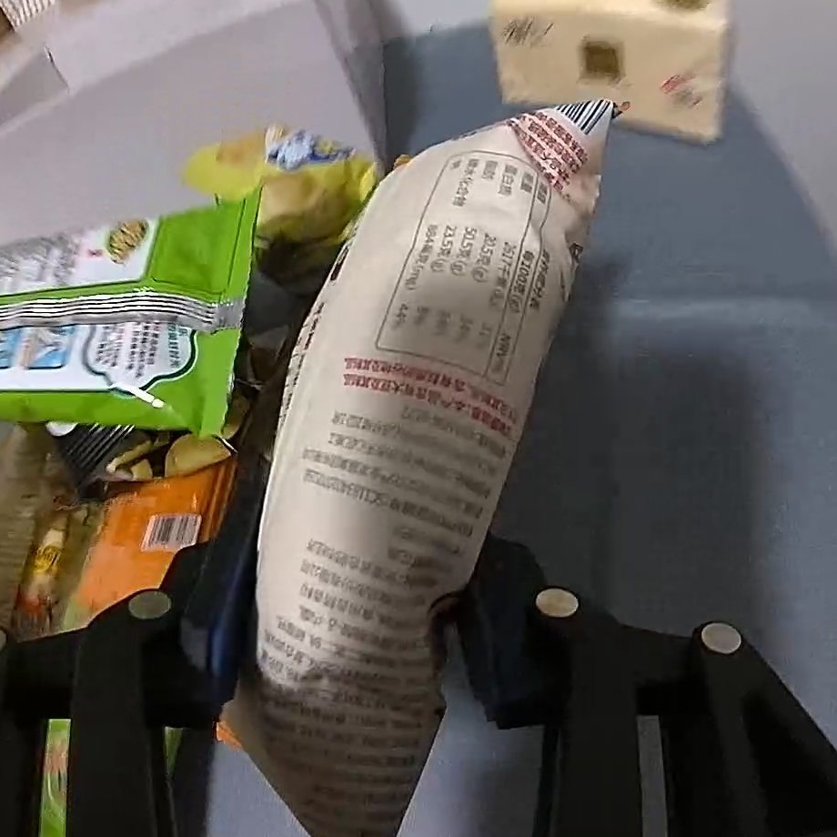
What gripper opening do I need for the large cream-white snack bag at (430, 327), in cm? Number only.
3.8

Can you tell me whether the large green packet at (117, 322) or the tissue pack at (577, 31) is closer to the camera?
large green packet

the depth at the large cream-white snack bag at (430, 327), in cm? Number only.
8.5

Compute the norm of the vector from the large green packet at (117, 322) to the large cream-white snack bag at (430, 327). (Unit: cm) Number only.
10.4

